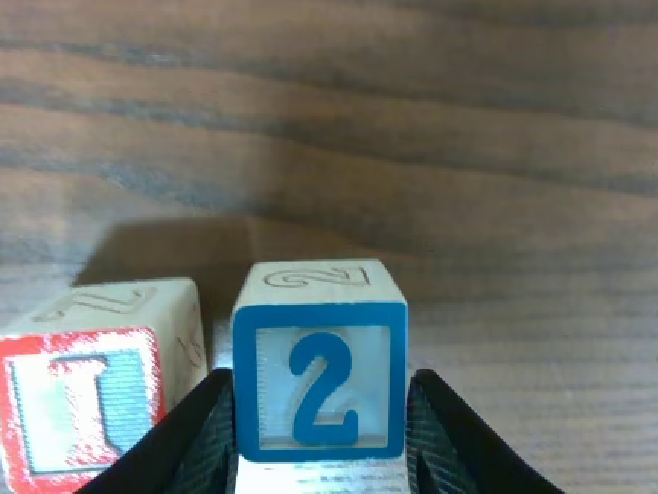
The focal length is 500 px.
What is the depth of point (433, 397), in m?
0.080
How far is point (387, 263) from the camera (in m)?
0.113
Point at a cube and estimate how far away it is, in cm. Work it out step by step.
Location: (320, 310)
Opposite edges: (233, 363), (405, 358)
Size in pixels = sqrt((405 - 233)^2 + (363 - 358)^2) = 172 px
True size: about 3.0 cm
Depth = focal length * true size / size in pixels = 500 * 3.0 / 172 = 8.7 cm
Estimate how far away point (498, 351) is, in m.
0.117
